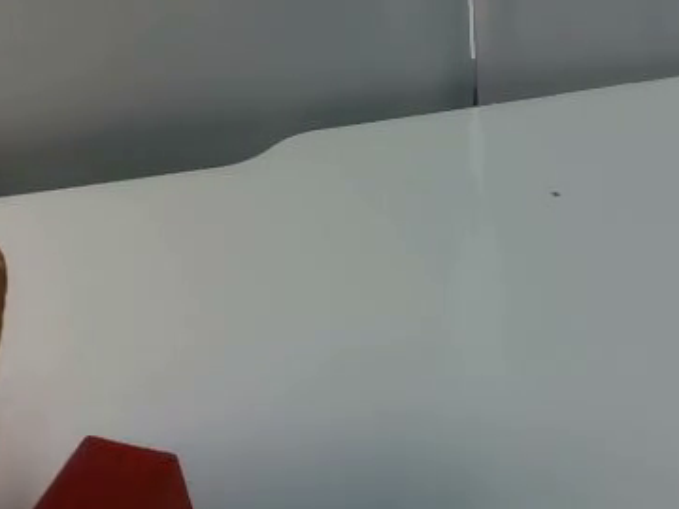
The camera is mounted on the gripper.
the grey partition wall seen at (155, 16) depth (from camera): 0.79 meters.
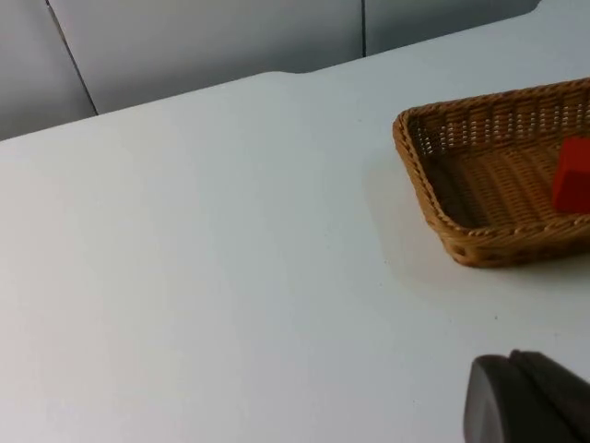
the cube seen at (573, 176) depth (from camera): 0.51 meters.
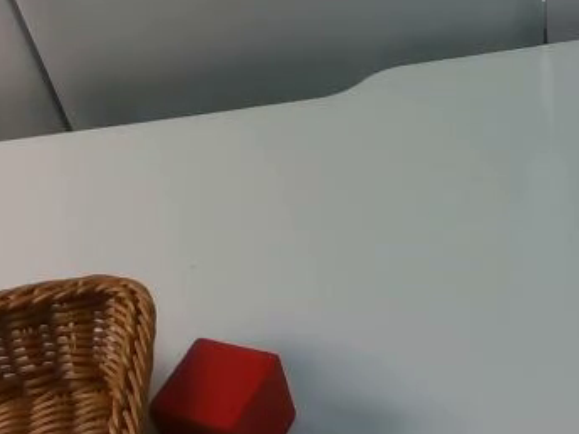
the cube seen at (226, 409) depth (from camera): 0.49 meters.
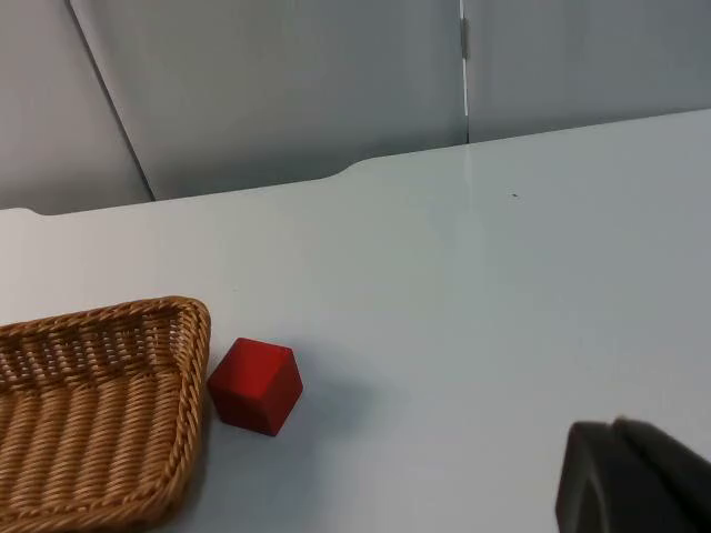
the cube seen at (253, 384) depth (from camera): 0.49 meters.
